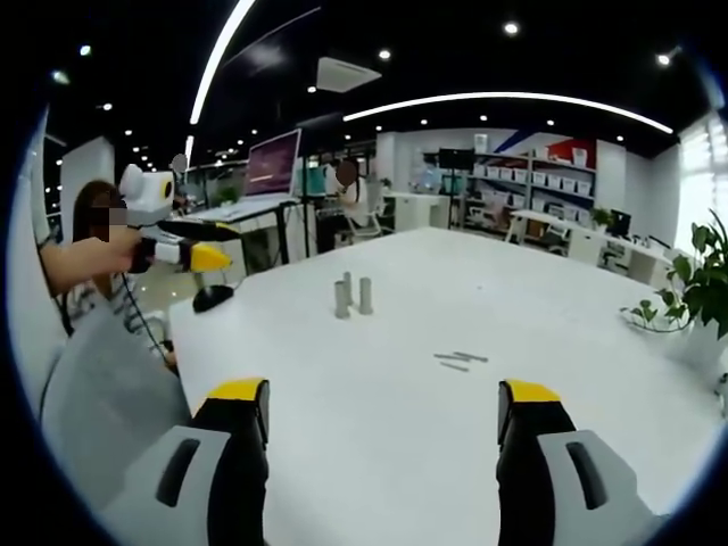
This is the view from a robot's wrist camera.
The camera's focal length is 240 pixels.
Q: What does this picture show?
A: A wide-angle view from a gripper over a white table holding a few upright grey cylinders and some thin metal-looking pieces, with people, desks and shelves in an office behind.
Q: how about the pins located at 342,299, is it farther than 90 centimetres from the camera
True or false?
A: False.
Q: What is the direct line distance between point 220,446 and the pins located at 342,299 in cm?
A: 33.9 centimetres.
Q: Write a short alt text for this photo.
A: Fisheye view of two gripper jaws facing small grey parts on a tabletop in an office.
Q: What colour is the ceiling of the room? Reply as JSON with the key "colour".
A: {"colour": "black"}
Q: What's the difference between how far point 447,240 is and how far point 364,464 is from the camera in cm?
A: 78.7 centimetres.
